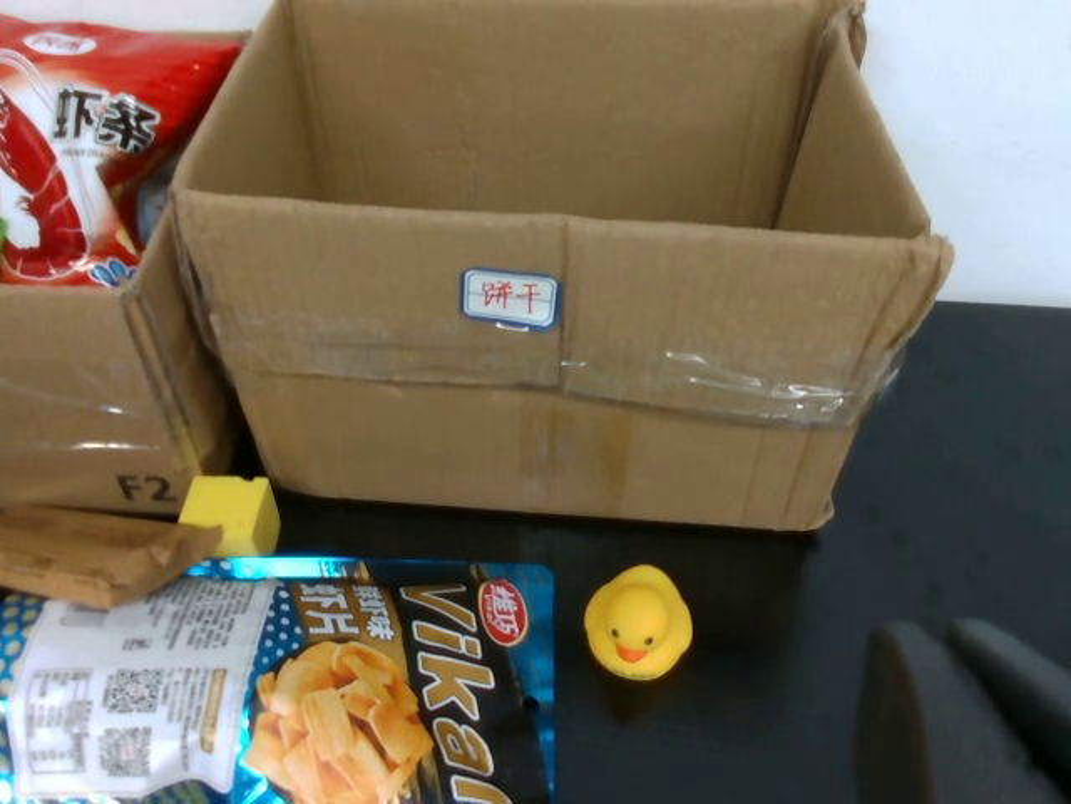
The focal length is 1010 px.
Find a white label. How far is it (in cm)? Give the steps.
Pixel: (509, 298)
Edge pixels: (462, 295), (557, 304)
Size in the image = √((557 − 462)² + (304 − 295)²) = 95 px
Actual size ≈ 3.7 cm
Depth = focal length × actual size ÷ size in the image = 1010 × 3.7 ÷ 95 = 39.3 cm
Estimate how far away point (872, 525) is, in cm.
51.3
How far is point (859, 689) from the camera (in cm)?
45.4
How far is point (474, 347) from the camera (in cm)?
41.5
